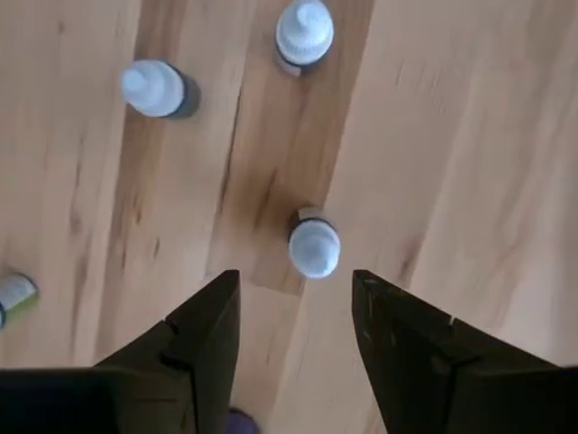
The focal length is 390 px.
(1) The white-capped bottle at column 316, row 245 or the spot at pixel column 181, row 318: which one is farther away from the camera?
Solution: The white-capped bottle at column 316, row 245
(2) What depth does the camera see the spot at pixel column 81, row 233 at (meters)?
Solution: About 0.16 m
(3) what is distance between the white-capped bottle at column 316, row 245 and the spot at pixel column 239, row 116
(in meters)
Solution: About 0.06 m
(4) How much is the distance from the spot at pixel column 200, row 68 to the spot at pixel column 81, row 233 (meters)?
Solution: About 0.09 m
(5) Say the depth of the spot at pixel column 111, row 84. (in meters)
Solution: About 0.15 m
